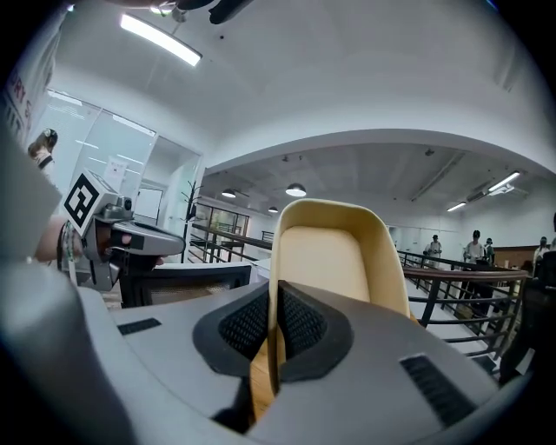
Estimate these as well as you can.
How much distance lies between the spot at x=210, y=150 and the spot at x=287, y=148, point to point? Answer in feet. approx. 5.7 feet
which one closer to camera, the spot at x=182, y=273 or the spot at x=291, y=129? the spot at x=182, y=273
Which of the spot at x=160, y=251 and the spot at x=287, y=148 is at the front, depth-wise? the spot at x=160, y=251
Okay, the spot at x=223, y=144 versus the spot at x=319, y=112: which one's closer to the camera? the spot at x=319, y=112
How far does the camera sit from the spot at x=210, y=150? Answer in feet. approx. 7.3 feet
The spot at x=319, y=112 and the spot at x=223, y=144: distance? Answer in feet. approx. 5.7 feet
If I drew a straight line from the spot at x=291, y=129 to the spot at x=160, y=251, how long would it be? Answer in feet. approx. 5.3 feet
